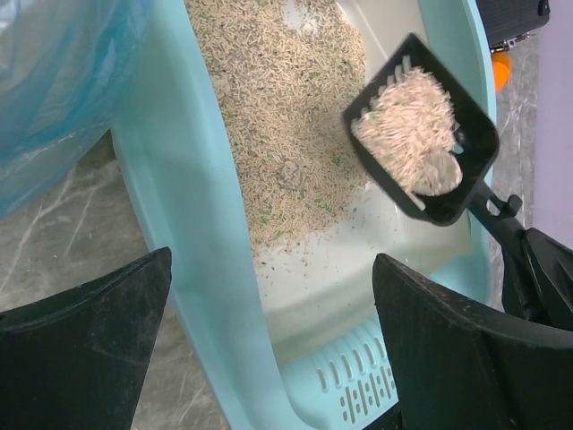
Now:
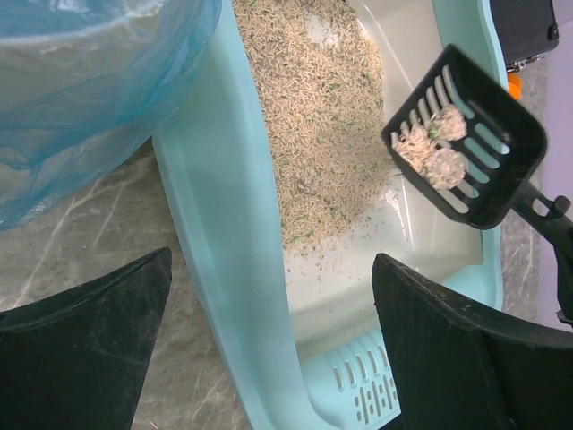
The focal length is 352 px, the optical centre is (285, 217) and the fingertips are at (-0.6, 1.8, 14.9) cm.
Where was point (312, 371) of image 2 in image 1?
[295, 373]
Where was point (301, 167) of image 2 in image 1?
[280, 162]
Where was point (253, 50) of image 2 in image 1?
[225, 41]
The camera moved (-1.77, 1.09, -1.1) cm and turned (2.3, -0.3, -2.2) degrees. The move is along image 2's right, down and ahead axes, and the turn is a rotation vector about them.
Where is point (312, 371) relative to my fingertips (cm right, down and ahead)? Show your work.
Match in image 1: (295, 373)
Lens distortion: small
With the camera's turn undone = (295, 373) rotated by (-2.3, 0.3, 2.2) degrees = (291, 391)
Shift in x = 291 − 312 = -21 px
Pixels from centre = 291 − 285 = 6 px
Depth = (focal length × move right − pixels from centre × move ahead) / shift = (352 × (-1.77) − 6 × (-1.1)) / (-21) = (-623.04 − (-6.6)) / (-21) = -616.44 / (-21) = 29.4 cm
Right of the camera = (x − centre x) × depth / focal length = (312 − 285) × 29.4 / 352 = 2.3 cm
Down from the camera = (y − centre y) × depth / focal length = (371 − 217) × 29.4 / 352 = 12.9 cm
From the fingertips = (right, down, depth) − fingertips = (2.3, 12.9, 29.4) − (-0.6, 1.8, 14.9) = (2.9, 11.1, 14.5) cm
Between the fingers? no
